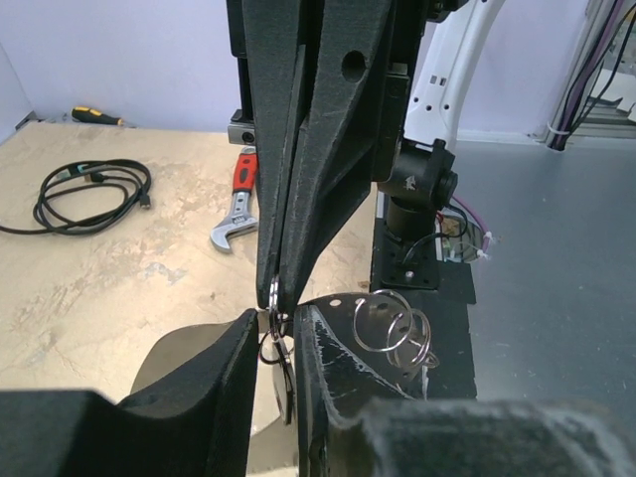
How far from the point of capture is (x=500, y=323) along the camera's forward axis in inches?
19.09

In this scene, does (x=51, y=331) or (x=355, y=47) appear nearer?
(x=355, y=47)

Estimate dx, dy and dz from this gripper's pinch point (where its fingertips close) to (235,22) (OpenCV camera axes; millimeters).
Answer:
(-18, -105, 8)

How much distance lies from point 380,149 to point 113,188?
61.6 cm

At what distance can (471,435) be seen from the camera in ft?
0.11

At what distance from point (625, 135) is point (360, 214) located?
530mm

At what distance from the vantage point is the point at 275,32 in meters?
0.13

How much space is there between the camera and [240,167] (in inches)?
27.41

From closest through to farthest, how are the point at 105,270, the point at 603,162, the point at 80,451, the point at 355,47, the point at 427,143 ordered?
the point at 80,451 → the point at 355,47 → the point at 427,143 → the point at 105,270 → the point at 603,162

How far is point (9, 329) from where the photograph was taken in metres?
0.48

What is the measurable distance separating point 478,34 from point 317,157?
0.40m

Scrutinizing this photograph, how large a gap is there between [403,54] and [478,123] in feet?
2.20

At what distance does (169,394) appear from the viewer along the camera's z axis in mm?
77

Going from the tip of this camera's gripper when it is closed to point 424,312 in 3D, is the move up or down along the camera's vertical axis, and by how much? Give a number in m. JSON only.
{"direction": "down", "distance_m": 0.059}

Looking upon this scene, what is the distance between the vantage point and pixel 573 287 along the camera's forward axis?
522mm

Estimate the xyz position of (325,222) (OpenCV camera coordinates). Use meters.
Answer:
(0.003, -0.006, 0.160)

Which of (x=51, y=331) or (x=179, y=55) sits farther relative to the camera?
(x=179, y=55)

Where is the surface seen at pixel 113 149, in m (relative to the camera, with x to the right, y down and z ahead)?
(-0.373, -0.162, 0.766)

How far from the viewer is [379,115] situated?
16.1 centimetres

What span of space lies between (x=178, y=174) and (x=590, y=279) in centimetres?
61.5

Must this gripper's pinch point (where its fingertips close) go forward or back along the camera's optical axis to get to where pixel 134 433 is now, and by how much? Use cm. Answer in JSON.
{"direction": "back", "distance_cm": 10.8}

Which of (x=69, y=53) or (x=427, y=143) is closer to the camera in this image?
(x=427, y=143)

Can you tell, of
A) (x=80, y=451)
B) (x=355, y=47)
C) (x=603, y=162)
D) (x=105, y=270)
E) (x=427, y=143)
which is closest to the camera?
(x=80, y=451)

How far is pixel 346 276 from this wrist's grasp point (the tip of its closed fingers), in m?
0.40

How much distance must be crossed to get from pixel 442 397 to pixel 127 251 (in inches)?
17.14

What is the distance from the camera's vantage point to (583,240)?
580mm

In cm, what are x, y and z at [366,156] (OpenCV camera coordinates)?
(1.9, -3.3, 17.5)
